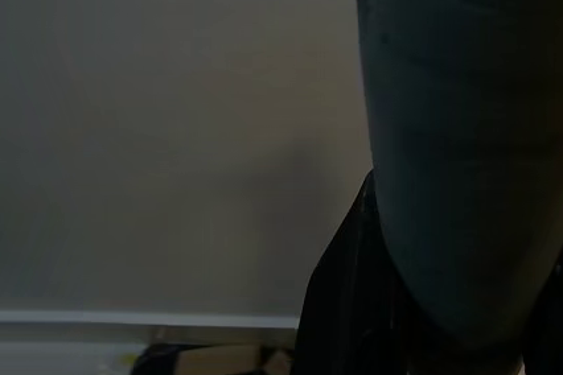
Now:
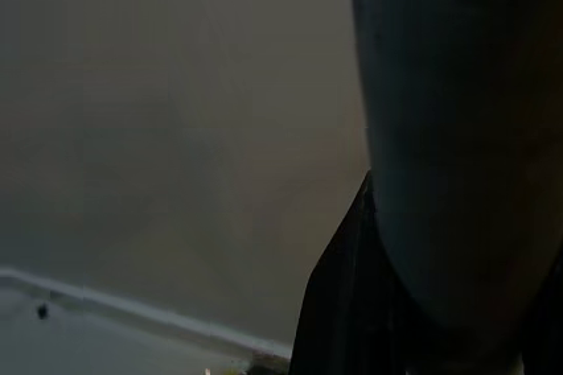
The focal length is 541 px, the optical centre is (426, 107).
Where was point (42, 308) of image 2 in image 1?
out of view
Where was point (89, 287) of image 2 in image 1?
out of view
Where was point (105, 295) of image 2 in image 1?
out of view
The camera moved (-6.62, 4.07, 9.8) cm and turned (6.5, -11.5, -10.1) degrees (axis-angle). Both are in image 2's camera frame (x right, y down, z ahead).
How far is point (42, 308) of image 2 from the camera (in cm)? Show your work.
Same point in image 1: out of view, so can't triangulate
Estimated depth ≈ 84.1 cm
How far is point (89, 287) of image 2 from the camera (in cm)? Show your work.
Same point in image 1: out of view, so can't triangulate
Estimated depth ≈ 81.8 cm
